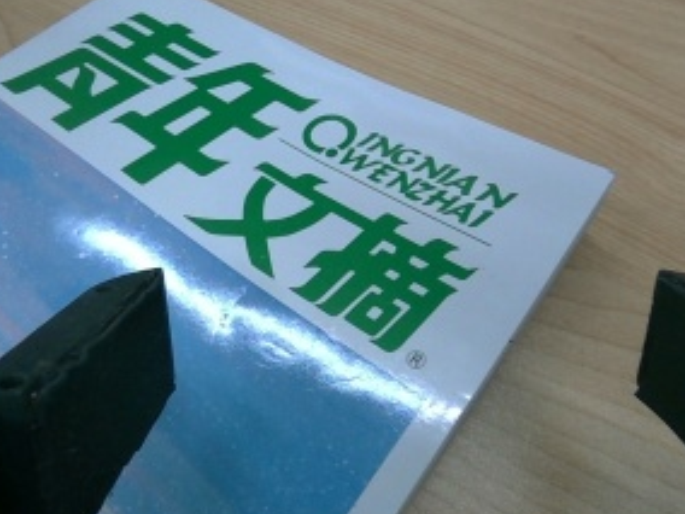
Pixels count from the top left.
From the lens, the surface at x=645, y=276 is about 14 cm away.
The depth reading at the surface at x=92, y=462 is 7 cm.
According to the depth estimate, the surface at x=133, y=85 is 17 cm from the camera.
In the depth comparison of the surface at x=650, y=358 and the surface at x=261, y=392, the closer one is the surface at x=650, y=358.
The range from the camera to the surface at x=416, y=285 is 12 cm.
